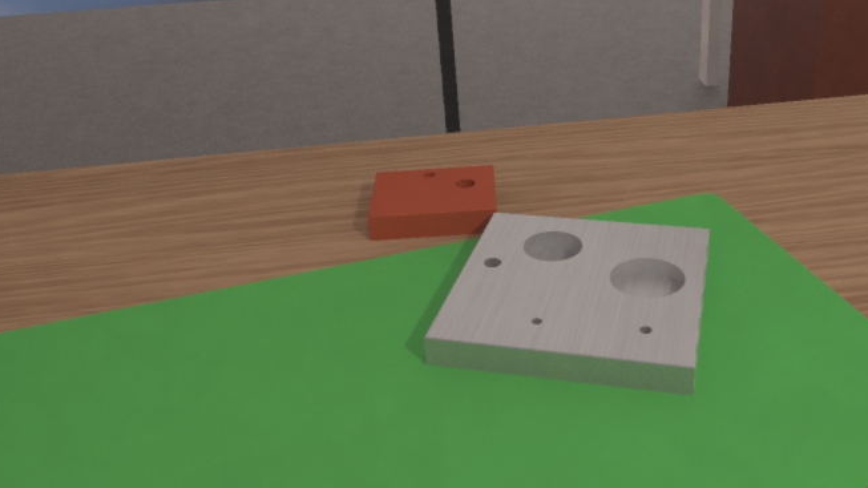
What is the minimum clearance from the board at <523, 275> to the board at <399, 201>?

0.004m

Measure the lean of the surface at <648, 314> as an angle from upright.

90 degrees

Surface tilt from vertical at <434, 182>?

86 degrees

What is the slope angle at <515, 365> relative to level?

90 degrees

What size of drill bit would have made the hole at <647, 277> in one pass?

0.037m

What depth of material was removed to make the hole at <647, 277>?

0.008m

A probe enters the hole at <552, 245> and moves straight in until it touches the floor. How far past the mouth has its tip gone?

0.012m

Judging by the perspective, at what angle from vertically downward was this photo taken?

61 degrees

